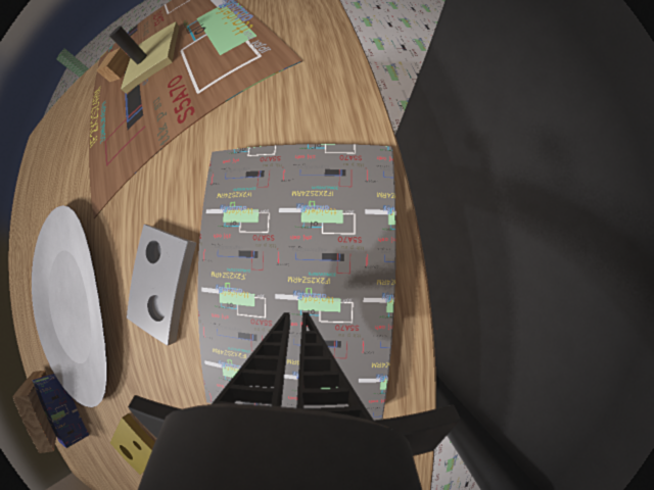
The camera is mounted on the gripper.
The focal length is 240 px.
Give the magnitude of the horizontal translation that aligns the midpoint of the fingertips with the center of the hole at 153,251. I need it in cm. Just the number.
12.7
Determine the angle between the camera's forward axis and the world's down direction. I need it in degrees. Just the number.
6
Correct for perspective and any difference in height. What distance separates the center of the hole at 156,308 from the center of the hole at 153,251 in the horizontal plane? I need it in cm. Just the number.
4.4
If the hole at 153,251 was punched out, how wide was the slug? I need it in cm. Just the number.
1.8
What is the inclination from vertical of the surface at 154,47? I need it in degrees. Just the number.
90
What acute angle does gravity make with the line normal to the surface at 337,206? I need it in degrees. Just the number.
0
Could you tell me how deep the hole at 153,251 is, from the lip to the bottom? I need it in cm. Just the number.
1.0
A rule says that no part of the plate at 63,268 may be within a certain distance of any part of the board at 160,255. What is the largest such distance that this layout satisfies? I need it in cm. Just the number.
3.3
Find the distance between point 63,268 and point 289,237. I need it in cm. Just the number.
31.4
